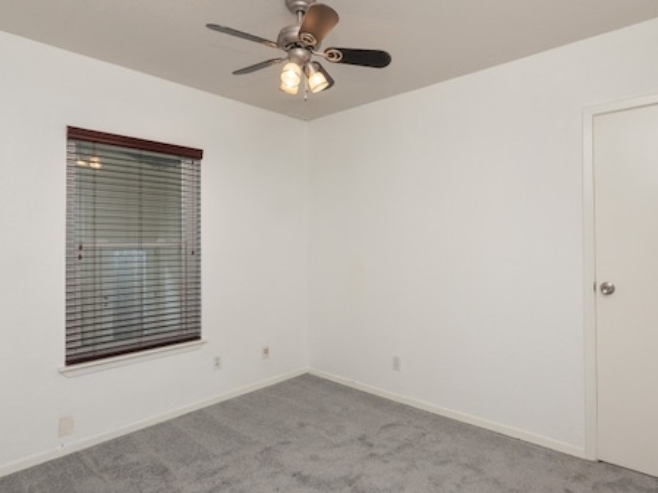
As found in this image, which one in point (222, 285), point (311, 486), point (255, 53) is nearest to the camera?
point (311, 486)

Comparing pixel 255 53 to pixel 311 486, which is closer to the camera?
pixel 311 486

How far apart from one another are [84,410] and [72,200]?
146cm

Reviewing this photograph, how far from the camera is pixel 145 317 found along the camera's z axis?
10.7 ft

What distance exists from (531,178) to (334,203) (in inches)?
77.3

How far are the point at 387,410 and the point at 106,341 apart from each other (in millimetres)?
2241

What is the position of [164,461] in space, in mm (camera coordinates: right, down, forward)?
(-1038, 1377, 2663)

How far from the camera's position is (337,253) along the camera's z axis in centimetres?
411

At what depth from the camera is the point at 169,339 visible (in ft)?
11.1

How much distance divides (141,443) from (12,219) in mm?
1711

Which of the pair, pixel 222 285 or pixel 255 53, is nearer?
pixel 255 53

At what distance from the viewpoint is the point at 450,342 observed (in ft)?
10.4

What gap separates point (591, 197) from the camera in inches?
95.5

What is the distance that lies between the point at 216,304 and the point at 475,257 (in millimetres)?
2276

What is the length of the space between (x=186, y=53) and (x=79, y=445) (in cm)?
278

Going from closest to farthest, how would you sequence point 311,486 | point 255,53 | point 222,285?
1. point 311,486
2. point 255,53
3. point 222,285

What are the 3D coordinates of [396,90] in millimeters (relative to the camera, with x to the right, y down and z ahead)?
(598, -1353, 3404)

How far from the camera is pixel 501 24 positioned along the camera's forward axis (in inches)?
90.9

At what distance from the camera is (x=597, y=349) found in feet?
7.96

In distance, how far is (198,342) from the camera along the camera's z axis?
351cm

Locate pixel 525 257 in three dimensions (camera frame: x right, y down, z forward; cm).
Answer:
(141, 8, 274)

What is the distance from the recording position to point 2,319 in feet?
8.60

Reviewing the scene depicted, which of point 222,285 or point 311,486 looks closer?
point 311,486
